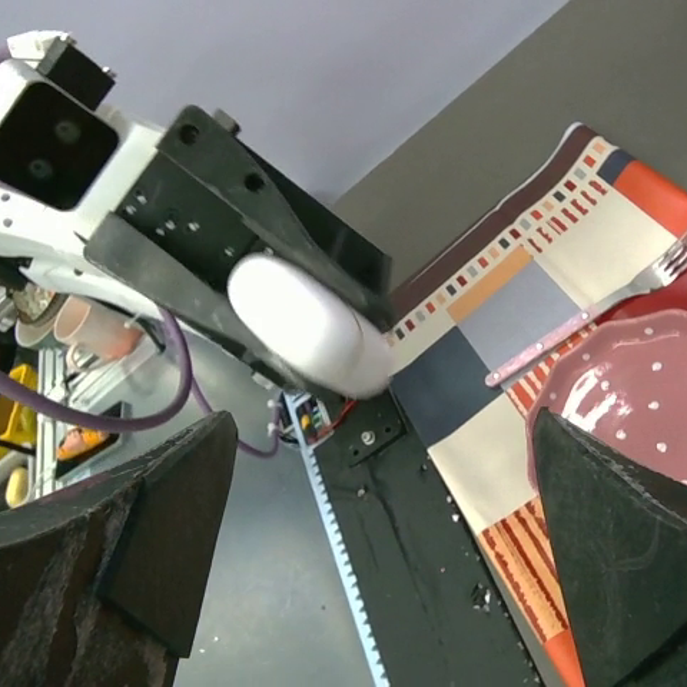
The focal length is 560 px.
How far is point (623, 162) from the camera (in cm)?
51.2
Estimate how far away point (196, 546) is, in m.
0.12
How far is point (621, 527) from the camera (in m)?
0.09
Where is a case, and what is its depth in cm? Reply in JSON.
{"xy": [307, 322], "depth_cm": 15.6}
